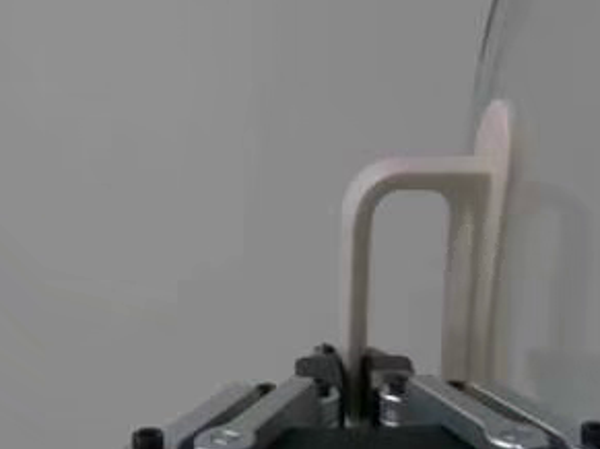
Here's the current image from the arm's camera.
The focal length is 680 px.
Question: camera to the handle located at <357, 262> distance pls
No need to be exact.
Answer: Approximately 23 centimeters.

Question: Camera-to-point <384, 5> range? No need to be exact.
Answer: I'd say 51 centimeters.

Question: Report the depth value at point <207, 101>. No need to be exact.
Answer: The depth is 55 centimeters.

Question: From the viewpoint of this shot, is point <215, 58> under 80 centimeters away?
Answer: yep

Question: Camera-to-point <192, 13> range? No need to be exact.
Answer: 53 centimeters or so.

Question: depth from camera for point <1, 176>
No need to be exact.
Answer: 59 centimeters.

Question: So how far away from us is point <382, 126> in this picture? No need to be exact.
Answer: Roughly 53 centimeters.

